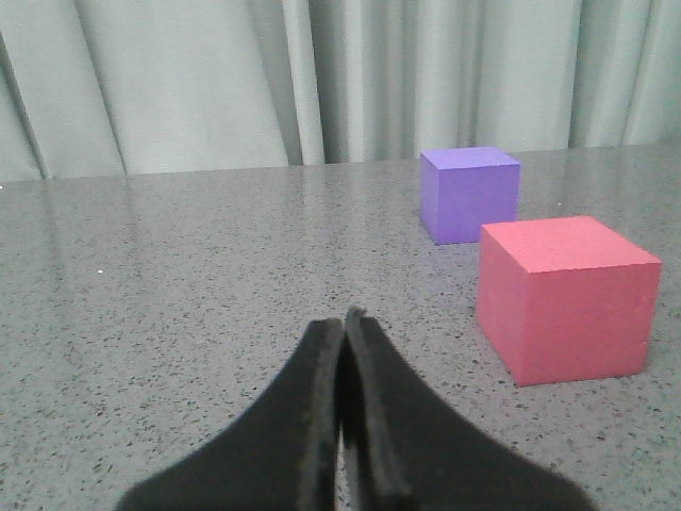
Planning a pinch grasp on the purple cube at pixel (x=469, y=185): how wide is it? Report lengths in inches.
Something like 2.9 inches.
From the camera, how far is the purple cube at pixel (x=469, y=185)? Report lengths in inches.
15.0 inches.
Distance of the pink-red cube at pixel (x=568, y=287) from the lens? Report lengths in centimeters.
Roughly 22.4 centimeters from the viewpoint.
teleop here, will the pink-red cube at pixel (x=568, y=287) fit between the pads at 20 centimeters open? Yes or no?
yes
